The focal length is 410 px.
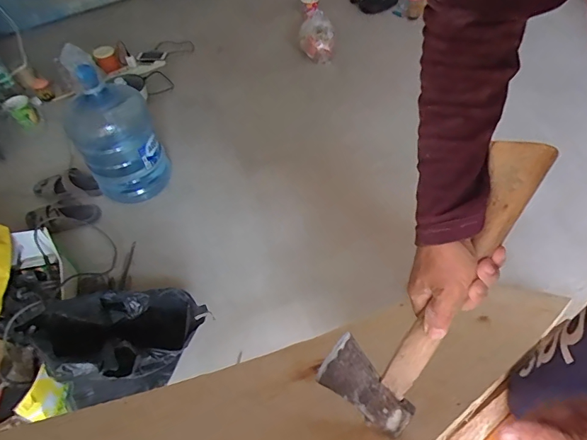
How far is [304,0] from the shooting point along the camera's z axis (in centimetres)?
223.0

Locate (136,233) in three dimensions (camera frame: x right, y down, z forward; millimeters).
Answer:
(-501, 44, 1312)

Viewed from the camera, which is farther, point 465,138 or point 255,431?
point 255,431

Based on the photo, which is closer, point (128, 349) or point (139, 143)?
point (128, 349)

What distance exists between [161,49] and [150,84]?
0.26 m

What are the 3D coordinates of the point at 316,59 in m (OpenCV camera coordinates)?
(0.106, -0.751, 1.929)

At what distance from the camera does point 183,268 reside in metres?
1.35

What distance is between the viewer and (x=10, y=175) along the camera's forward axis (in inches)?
56.68

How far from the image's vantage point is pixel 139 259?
1.29 meters

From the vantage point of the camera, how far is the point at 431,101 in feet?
1.28

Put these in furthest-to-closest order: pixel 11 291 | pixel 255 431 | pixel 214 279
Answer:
pixel 214 279 → pixel 11 291 → pixel 255 431

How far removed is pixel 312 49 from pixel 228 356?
4.747 ft

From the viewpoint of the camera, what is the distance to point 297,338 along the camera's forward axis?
1144 millimetres

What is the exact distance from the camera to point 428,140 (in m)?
0.40

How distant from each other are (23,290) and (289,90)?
1.21 metres

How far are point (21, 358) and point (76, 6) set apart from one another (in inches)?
59.40

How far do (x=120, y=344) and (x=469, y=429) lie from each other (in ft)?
2.37

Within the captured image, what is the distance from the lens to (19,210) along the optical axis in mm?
1398

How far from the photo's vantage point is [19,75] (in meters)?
1.47

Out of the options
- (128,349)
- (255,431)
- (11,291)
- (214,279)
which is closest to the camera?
(255,431)

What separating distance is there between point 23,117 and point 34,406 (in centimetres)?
107.1

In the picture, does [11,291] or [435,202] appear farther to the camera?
[11,291]

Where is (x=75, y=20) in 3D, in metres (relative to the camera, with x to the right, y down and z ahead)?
(-0.972, -0.891, 1.837)
